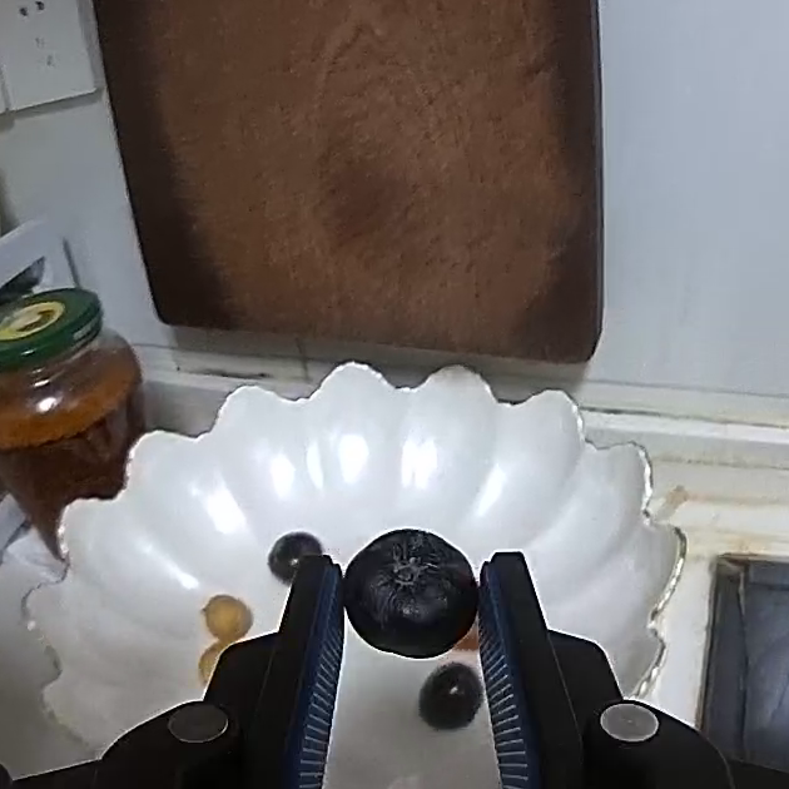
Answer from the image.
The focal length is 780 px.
object width the small black round fruit at pixel (408, 589)	21 mm
depth at the small black round fruit at pixel (408, 589)	118 mm
point-to-point distance the small black round fruit at pixel (408, 589)–the white scalloped bowl at pixel (346, 465)	313 mm
the white scalloped bowl at pixel (346, 465) depth (from camera)	429 mm
